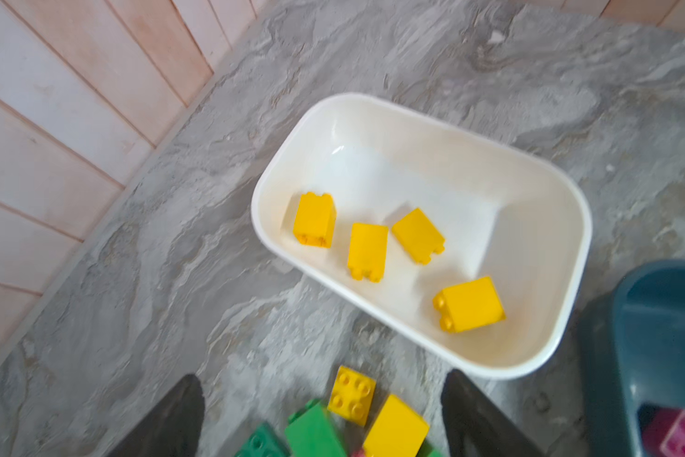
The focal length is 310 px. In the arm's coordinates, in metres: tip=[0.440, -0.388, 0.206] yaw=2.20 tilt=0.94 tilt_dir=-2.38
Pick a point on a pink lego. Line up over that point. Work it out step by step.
Pink lego: pixel (680, 440)
Going straight down, the gripper lands at: (357, 383)
Error right in the image ≈ 0.208 m
Error up in the image ≈ -0.032 m
Image right, in the arm's axes = (cos(yaw), sin(yaw)) = (cos(2.20), sin(2.20)) = (-0.589, 0.808)
Image up, in the arm's axes = (-sin(yaw), cos(yaw)) = (-0.808, -0.589)
Move = error right * image right + error up * image up = 0.208 * (-0.589, 0.808) + (-0.032) * (-0.808, -0.589) = (-0.097, 0.187) m
New position = tip + move = (0.440, -0.388) + (-0.097, 0.187) = (0.343, -0.201) m
Distance to move = sqrt((-0.097)^2 + 0.187^2) = 0.211 m
Lined up before the move (within 0.02 m)? 0.211 >= 0.02, so no
